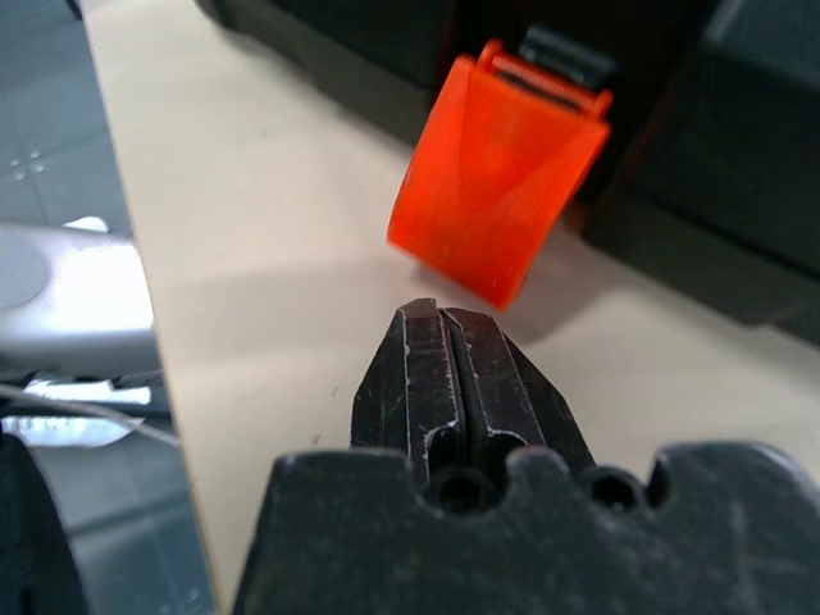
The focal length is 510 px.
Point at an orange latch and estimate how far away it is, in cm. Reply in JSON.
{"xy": [514, 137], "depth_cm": 8.9}
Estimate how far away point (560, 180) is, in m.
0.09
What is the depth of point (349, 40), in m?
0.11
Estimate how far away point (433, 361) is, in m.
0.08
